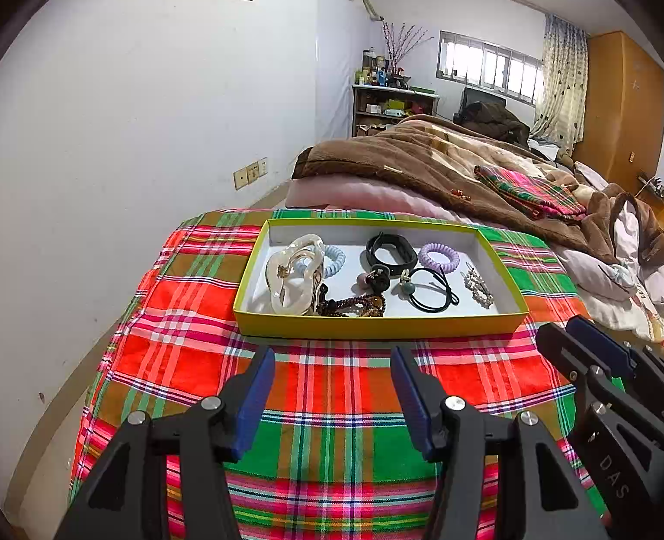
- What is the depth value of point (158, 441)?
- 0.056 m.
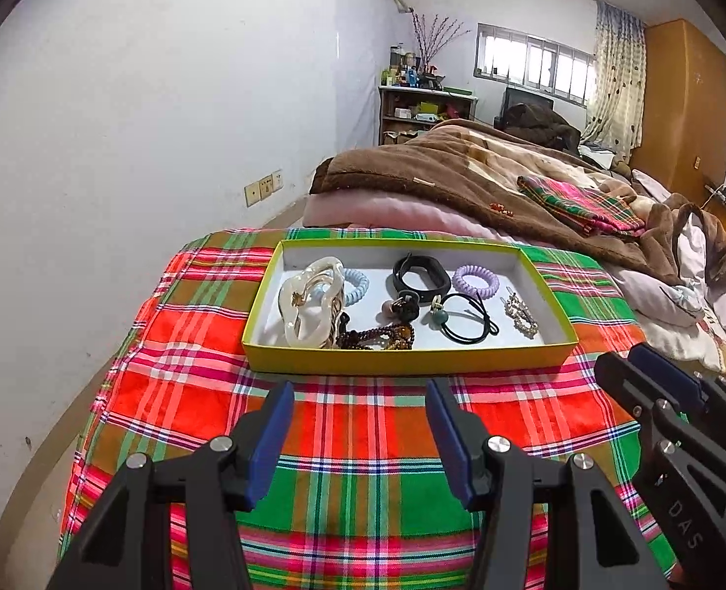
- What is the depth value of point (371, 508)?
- 0.150 m.
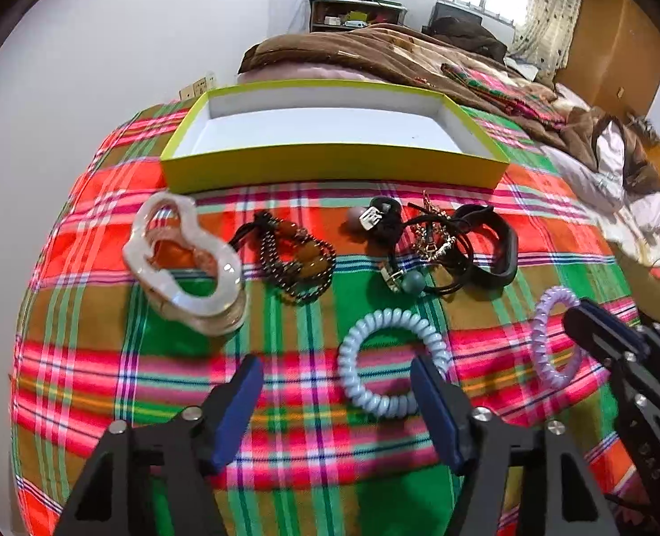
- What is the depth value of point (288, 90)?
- 0.255 m.
